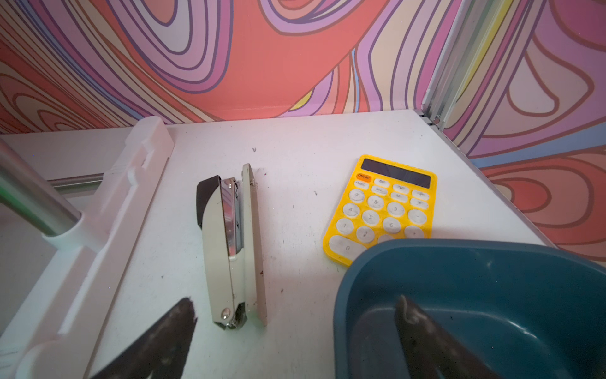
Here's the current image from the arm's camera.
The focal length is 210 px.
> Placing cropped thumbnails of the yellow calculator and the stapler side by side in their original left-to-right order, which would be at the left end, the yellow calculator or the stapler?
The stapler
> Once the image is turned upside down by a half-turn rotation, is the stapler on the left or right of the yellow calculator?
Right
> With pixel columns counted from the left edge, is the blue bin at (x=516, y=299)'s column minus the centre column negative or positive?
Positive
